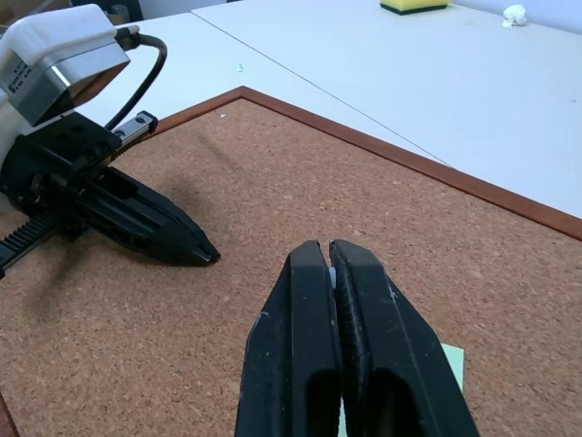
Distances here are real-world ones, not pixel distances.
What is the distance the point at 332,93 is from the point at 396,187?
0.17 metres

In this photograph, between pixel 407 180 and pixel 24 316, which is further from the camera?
pixel 407 180

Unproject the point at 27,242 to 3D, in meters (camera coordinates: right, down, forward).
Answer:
(-0.123, 0.011, 0.176)

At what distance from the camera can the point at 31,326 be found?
18.3 cm

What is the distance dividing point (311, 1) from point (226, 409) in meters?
0.69

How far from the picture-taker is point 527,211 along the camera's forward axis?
0.23 metres

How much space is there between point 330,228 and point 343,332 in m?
0.16

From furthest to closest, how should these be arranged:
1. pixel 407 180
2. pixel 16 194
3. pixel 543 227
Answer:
pixel 407 180, pixel 543 227, pixel 16 194

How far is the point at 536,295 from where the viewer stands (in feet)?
0.61

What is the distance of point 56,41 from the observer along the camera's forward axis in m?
0.15

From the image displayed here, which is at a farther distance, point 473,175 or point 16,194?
point 473,175

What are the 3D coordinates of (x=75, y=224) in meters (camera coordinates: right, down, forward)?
(-0.119, 0.003, 0.209)

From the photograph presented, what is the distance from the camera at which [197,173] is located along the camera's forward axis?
0.27 metres

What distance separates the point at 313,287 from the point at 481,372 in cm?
12.7

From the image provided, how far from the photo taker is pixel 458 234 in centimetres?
22.1

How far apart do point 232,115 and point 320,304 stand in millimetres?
299

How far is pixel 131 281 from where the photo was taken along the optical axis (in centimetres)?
20.1

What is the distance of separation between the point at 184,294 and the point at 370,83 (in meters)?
0.31

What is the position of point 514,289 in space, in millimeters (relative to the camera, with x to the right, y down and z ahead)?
(112, 36, 191)

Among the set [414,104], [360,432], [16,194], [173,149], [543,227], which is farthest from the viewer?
[414,104]

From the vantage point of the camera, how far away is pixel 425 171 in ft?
0.87

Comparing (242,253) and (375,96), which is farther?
(375,96)

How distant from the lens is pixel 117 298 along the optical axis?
19.3 cm
